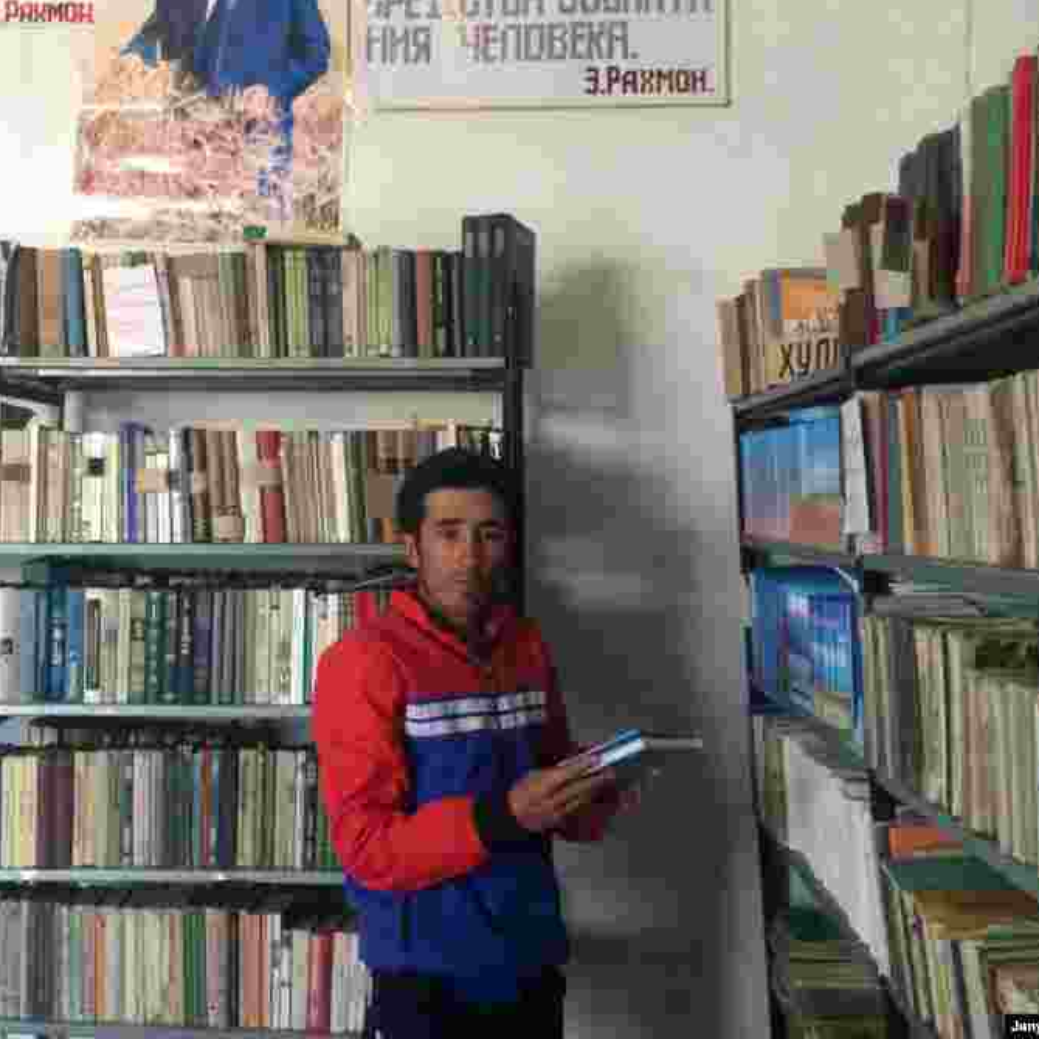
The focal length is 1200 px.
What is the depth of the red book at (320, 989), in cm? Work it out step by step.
Opposite edges: (319, 932), (317, 1033)
True size ≈ 23.2 cm
Size in the image = √((319 - 317)² + (1033 - 932)²) = 101 px
Depth = focal length × true size / size in the image = 1200 × 23.2 / 101 = 275.6 cm
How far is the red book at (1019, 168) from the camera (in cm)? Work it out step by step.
Opposite edges: (1023, 55), (1018, 282)
True size ≈ 27.7 cm
Size in the image = √((1023 - 1018)² + (282 - 55)²) = 227 px
Depth = focal length × true size / size in the image = 1200 × 27.7 / 227 = 146.4 cm
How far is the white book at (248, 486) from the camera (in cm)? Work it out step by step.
Opposite edges: (247, 430), (252, 543)
True size ≈ 26.6 cm
Size in the image = √((252 - 247)² + (543 - 430)²) = 113 px
Depth = focal length × true size / size in the image = 1200 × 26.6 / 113 = 282.5 cm
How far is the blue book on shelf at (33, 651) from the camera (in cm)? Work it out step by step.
Opposite edges: (34, 588), (34, 701)
True size ≈ 26.6 cm
Size in the image = 701 - 588 = 113 px
Depth = focal length × true size / size in the image = 1200 × 26.6 / 113 = 282.5 cm
